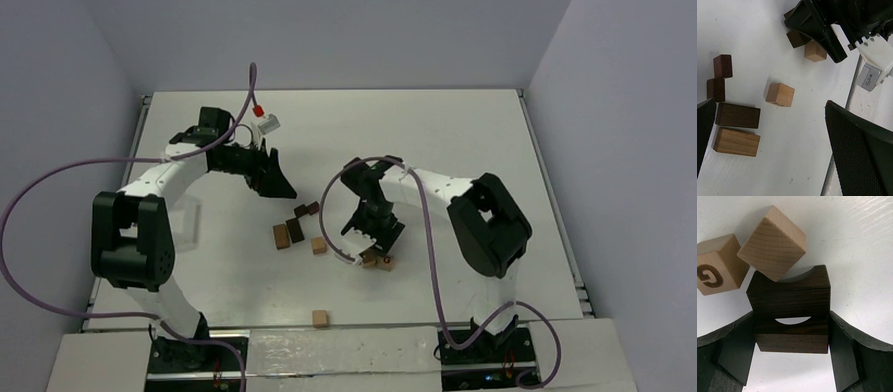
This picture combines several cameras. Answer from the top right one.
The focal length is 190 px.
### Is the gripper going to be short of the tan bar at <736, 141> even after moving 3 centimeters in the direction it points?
no

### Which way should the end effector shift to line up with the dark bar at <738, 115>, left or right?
left

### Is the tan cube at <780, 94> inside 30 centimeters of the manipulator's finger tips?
yes

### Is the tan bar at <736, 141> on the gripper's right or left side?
left

